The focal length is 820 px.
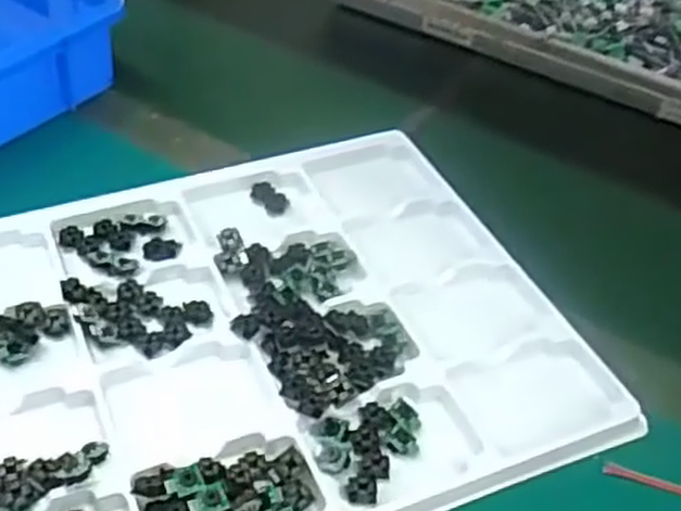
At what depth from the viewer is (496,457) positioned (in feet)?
1.403

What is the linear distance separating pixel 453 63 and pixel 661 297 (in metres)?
0.312

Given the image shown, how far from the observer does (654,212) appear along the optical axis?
537mm

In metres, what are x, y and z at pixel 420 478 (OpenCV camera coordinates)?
(0.040, 0.114, 0.419)

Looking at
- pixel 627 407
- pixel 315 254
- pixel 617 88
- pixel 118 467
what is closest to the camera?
pixel 118 467

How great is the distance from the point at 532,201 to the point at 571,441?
0.592ft

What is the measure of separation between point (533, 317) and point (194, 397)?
0.208 meters

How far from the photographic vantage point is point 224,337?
46.8cm

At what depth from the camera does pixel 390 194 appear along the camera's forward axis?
57.5 centimetres

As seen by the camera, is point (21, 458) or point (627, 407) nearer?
point (21, 458)

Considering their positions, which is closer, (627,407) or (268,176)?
(627,407)

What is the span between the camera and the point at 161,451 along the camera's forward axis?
1.342 feet

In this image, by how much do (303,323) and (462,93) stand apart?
1.147 ft

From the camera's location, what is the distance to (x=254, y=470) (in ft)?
1.340

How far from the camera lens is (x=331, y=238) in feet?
1.757

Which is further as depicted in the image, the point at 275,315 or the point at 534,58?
the point at 534,58

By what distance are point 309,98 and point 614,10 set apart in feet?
0.894

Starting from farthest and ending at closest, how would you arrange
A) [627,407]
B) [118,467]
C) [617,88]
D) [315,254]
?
1. [617,88]
2. [315,254]
3. [627,407]
4. [118,467]

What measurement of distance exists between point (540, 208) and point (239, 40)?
1.139ft

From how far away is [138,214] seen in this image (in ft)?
1.774

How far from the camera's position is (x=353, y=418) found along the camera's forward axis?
0.438m

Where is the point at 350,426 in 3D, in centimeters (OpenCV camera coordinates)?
(0.5, 9.1, 43.4)

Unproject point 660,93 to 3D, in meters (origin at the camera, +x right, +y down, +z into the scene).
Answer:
(0.257, -0.130, 0.685)
